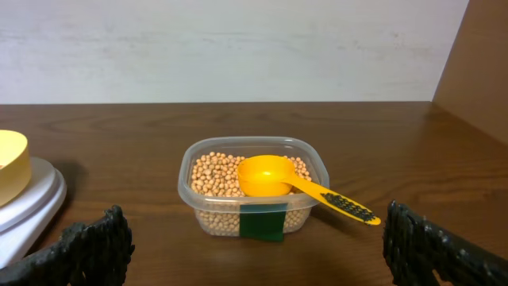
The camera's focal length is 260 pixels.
I need the distance from the fingertips to the scale located at [27, 214]. In millimeters, please. Answer: 296 millimetres
hmm, the yellow scoop located at [267, 175]... left of my hand or right? Answer: right
Given the gripper's current pointing direction, how far ahead of the fingertips is the yellow scoop located at [267, 175] in millimeters? Answer: 174 millimetres
